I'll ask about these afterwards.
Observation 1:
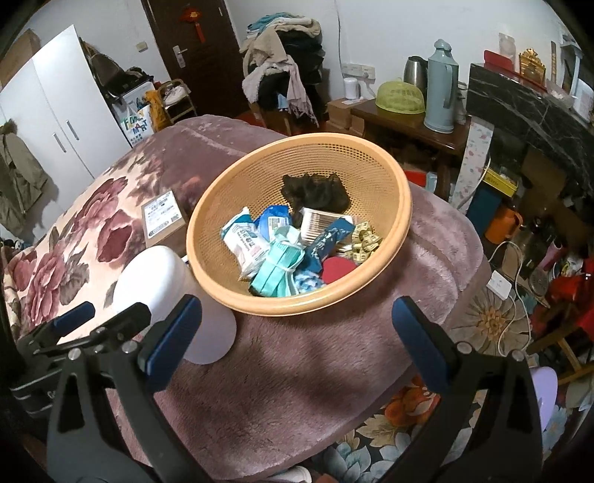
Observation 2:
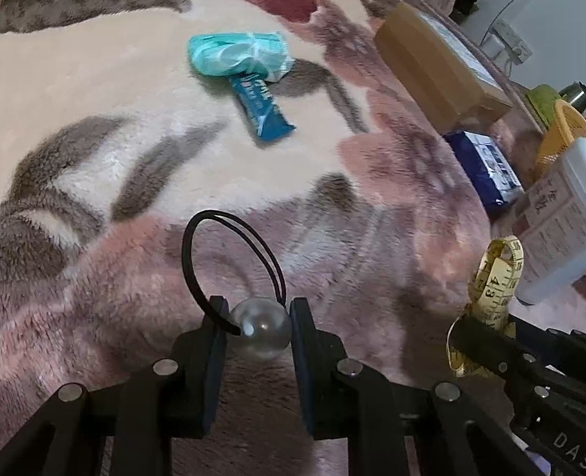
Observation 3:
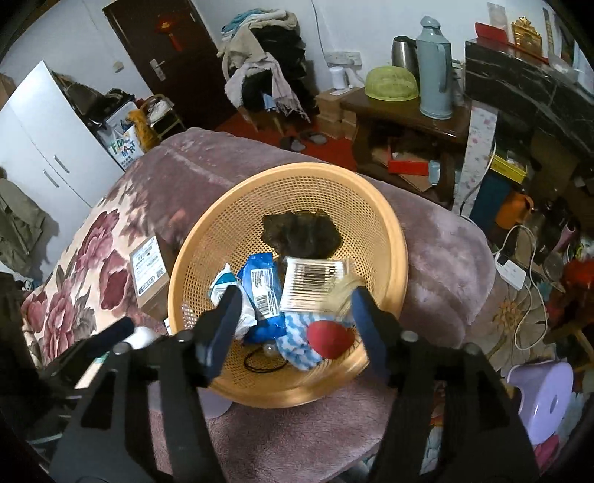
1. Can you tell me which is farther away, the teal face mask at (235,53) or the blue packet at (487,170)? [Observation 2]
blue packet
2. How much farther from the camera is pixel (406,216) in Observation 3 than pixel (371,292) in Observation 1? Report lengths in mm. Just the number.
66
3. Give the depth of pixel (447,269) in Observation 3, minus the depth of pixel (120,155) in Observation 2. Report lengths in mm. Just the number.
81
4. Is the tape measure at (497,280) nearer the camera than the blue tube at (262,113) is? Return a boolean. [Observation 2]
True
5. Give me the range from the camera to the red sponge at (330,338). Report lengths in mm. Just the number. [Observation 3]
217
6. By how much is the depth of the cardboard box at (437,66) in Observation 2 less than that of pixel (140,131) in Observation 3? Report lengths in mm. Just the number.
996
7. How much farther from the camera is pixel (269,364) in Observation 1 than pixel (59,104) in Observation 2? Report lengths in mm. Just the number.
62
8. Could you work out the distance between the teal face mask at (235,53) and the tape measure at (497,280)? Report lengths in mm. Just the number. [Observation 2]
222
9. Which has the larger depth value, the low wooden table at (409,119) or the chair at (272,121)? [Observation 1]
chair
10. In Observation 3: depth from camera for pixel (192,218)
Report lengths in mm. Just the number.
488
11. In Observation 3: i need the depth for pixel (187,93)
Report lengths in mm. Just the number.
1765
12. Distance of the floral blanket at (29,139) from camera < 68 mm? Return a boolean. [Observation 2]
False
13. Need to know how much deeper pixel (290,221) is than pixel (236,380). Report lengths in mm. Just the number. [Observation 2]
46
